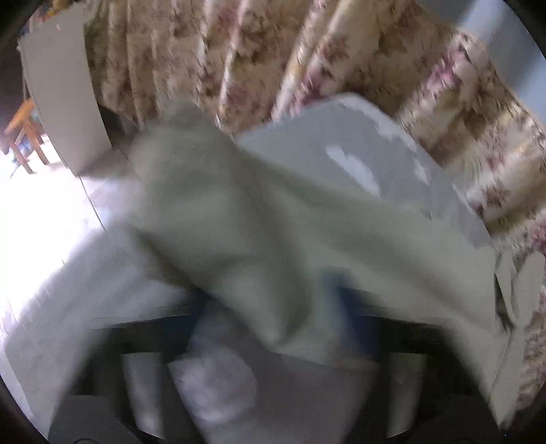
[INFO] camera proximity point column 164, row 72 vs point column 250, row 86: Point column 250, row 86.
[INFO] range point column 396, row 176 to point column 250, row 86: 0.46 m.
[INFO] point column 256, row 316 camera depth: 0.09 m.
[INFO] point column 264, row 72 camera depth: 0.46 m.
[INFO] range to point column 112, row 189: 0.81 m.
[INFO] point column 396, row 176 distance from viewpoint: 0.20 m.
